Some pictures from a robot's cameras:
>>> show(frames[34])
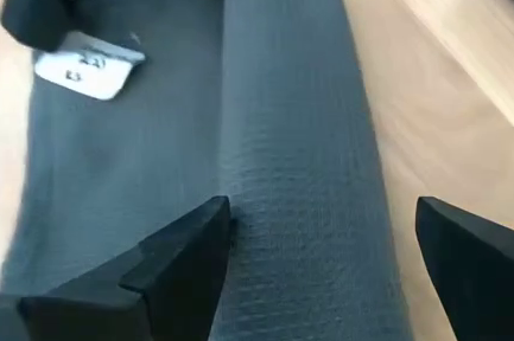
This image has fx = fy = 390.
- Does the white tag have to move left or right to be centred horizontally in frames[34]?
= right
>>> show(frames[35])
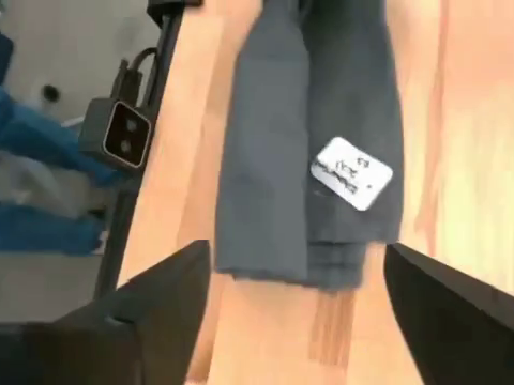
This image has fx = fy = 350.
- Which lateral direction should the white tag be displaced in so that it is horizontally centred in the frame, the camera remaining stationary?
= left
